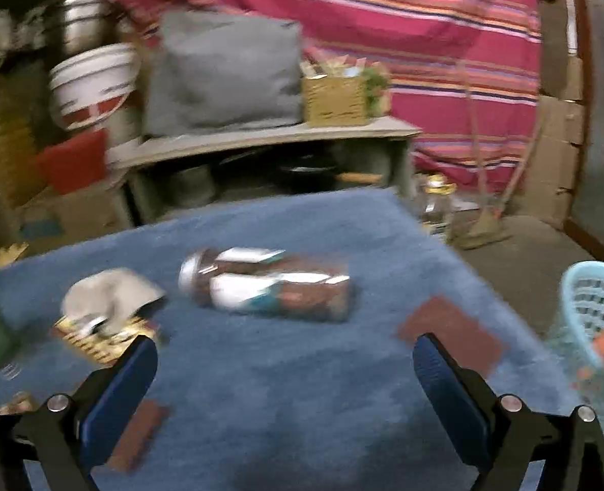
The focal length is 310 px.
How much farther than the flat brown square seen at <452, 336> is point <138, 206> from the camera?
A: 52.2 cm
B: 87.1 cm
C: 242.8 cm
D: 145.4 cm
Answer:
A
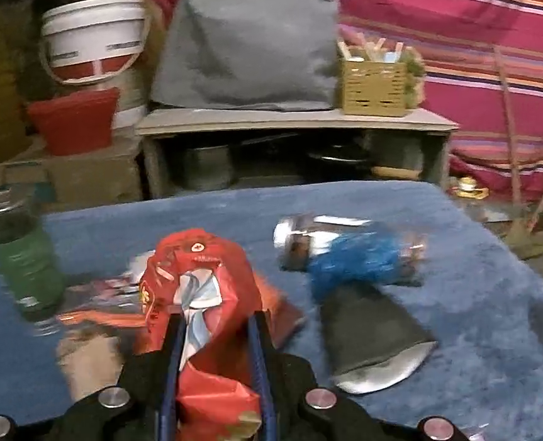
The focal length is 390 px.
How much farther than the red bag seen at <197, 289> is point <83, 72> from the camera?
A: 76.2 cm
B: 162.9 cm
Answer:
A
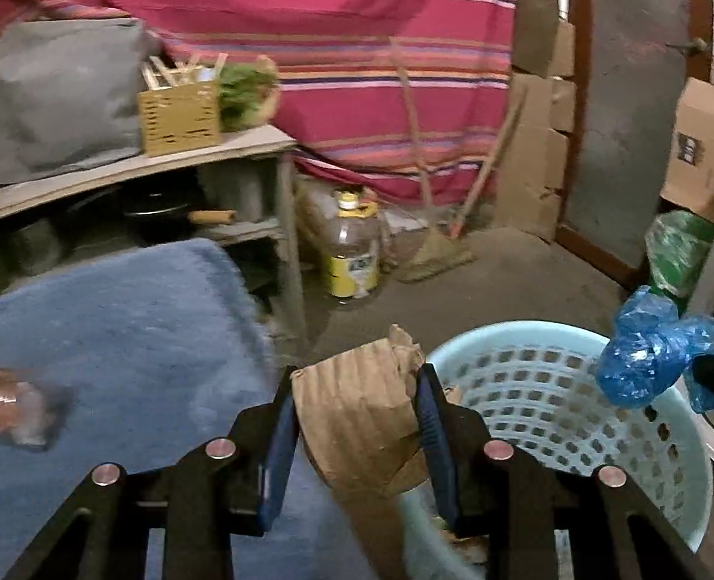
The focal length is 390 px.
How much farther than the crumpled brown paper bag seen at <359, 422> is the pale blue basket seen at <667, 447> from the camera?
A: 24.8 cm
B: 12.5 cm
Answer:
B
